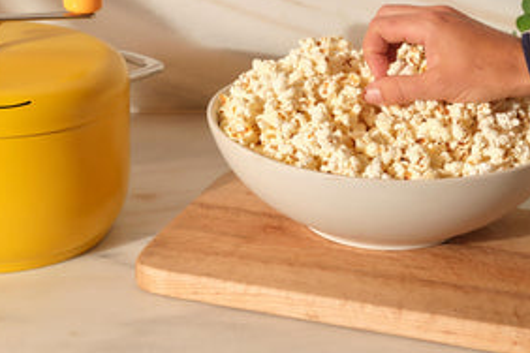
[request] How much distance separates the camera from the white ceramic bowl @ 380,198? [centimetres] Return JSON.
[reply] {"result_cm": 111.7}
